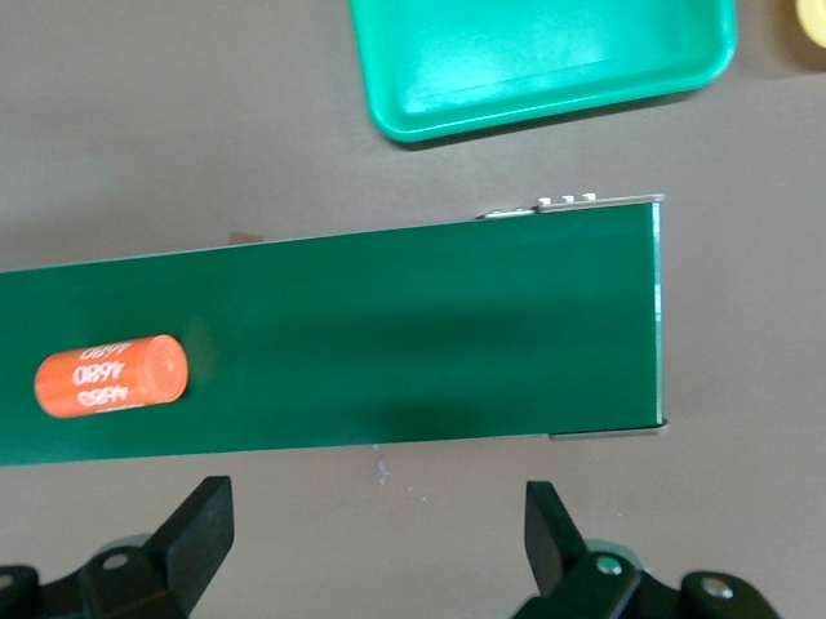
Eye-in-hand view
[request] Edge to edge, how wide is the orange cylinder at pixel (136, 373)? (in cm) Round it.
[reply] Approximately 5 cm.
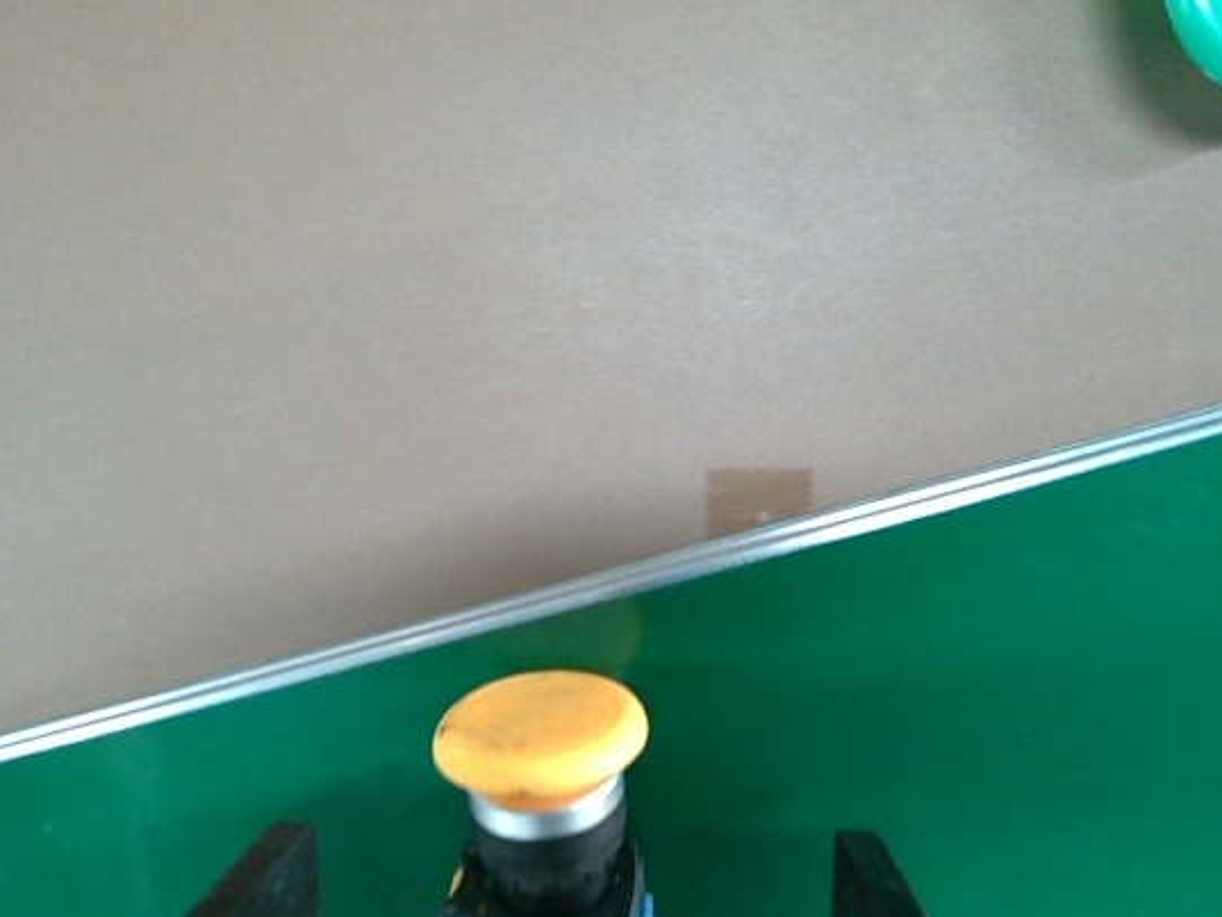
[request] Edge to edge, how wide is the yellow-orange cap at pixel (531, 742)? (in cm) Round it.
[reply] Approximately 4 cm.
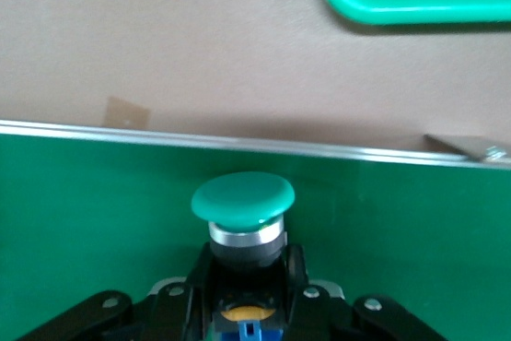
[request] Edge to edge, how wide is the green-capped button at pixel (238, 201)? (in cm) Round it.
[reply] Approximately 4 cm.
